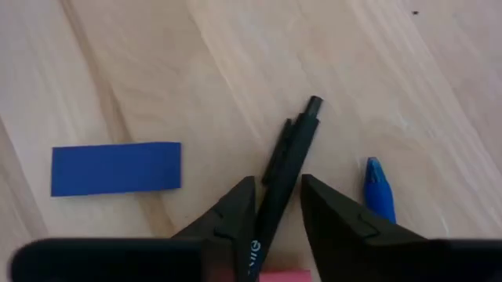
The estimated depth of the black pen from the camera is 10 centimetres.
The blue eraser measures 2 centimetres across.
The distance from the camera to the blue eraser is 9 centimetres.
At full length, the blue eraser measures close to 5 centimetres.
